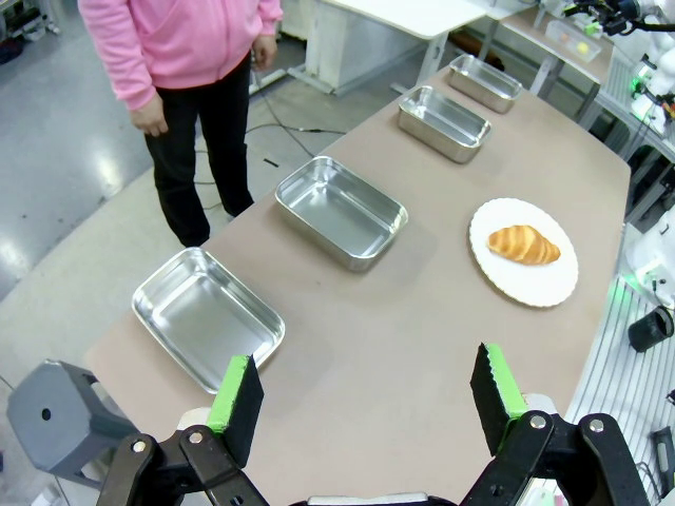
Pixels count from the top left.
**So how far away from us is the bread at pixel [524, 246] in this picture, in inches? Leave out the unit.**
23.0

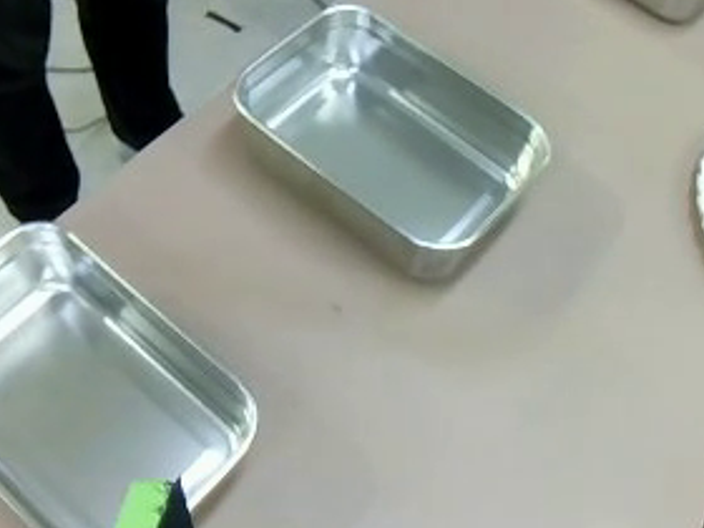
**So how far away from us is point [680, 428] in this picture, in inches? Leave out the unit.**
20.9

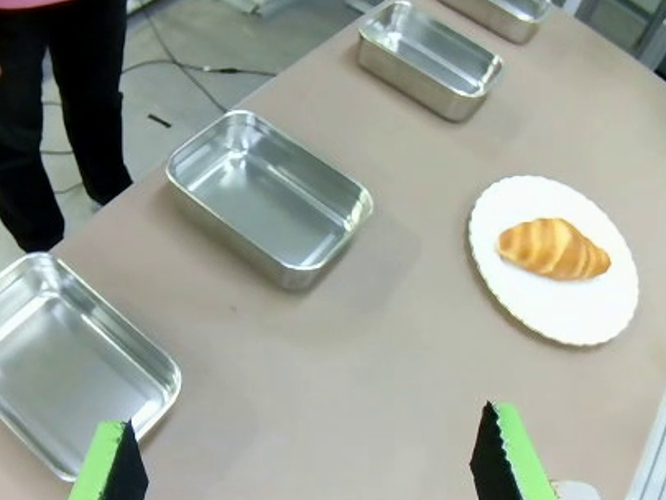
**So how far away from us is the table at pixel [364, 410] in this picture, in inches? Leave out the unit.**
20.3

